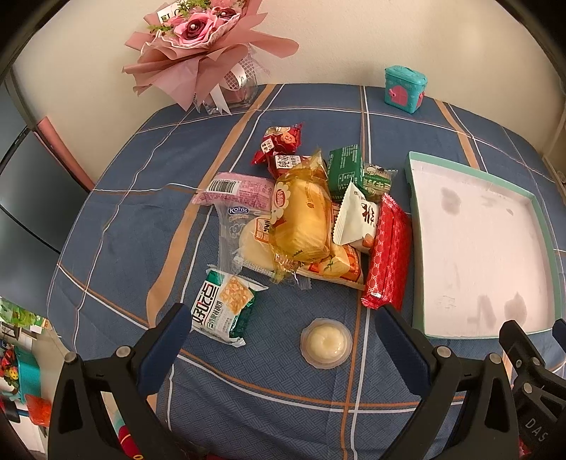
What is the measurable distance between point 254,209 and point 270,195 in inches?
0.92

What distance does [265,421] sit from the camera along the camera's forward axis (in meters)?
0.150

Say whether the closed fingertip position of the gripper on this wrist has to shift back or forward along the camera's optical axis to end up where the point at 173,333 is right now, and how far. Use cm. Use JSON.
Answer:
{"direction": "back", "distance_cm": 5.3}

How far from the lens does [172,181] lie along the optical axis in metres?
0.317

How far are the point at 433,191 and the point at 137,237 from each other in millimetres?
427

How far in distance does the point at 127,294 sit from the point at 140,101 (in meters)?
0.696

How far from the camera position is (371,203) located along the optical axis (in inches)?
7.81

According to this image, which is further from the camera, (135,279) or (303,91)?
(303,91)

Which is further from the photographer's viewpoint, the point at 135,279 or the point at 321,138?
the point at 321,138

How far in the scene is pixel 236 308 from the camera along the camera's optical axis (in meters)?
0.192

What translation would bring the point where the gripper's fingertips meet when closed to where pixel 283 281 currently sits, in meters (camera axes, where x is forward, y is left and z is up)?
(0.083, -0.001, -0.004)

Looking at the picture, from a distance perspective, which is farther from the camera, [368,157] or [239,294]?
[368,157]

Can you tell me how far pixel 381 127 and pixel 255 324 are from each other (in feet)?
1.156

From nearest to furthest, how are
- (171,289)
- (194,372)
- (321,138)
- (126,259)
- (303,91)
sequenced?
1. (194,372)
2. (171,289)
3. (126,259)
4. (321,138)
5. (303,91)

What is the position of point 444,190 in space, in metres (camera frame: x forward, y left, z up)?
(0.230, -0.224, 0.072)

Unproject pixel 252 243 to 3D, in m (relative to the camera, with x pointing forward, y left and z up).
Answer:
(0.203, 0.028, -0.001)

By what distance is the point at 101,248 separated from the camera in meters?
0.281

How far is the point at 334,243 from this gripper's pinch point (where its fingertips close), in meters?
0.077

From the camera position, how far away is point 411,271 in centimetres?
19.5

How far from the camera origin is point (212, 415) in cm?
15.6

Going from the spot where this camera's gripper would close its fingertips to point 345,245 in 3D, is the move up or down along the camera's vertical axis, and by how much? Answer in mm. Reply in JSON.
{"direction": "up", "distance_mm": 32}

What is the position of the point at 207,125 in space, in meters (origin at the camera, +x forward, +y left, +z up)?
(0.387, 0.156, 0.245)

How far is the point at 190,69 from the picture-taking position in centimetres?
25.8

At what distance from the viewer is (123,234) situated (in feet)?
0.933

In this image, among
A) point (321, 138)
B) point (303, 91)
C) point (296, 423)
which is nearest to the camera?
point (296, 423)

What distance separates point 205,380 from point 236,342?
57 mm

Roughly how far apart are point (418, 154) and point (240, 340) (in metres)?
0.310
